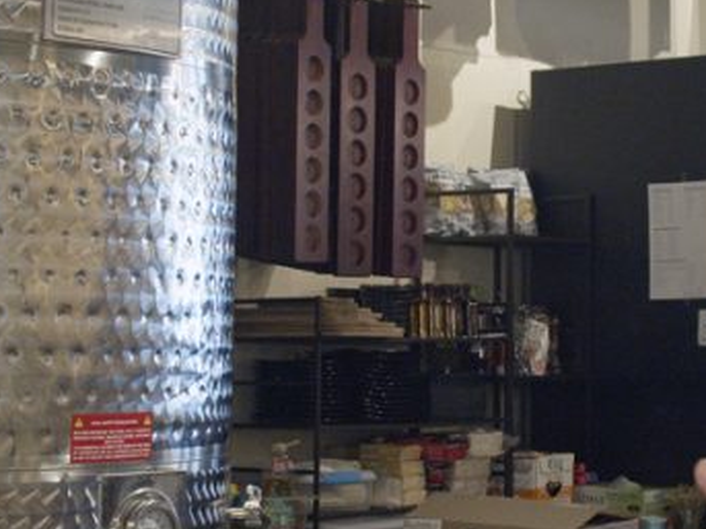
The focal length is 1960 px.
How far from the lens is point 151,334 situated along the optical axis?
2.81 metres

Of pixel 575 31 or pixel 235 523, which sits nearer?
pixel 235 523

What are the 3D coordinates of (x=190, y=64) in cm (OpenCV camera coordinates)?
(-24, -29, 290)

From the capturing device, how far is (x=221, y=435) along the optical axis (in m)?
3.02

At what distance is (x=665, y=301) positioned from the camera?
5667 mm

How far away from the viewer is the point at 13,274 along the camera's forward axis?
8.69 feet

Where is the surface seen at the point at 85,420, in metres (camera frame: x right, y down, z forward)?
(-0.36, 0.21, 2.72)

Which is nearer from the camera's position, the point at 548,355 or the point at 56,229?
the point at 56,229

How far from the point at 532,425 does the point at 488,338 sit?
91 centimetres

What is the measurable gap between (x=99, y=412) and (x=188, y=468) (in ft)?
0.72

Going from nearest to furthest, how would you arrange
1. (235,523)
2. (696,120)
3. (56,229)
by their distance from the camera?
(56,229)
(235,523)
(696,120)

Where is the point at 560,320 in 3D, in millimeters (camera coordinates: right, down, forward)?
(633, 169, 5955)

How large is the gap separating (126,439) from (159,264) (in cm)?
25

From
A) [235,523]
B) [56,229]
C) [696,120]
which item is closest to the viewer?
[56,229]

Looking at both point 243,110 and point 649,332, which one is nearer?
point 243,110

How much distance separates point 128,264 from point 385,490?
93.5 inches

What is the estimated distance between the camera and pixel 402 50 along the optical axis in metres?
5.00

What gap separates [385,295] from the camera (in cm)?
509

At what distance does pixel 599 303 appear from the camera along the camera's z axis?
5.87 meters

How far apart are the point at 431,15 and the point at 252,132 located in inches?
50.0

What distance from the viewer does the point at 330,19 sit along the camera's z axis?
4865 mm

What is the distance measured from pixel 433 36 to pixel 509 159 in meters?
0.50

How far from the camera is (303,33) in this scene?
187 inches
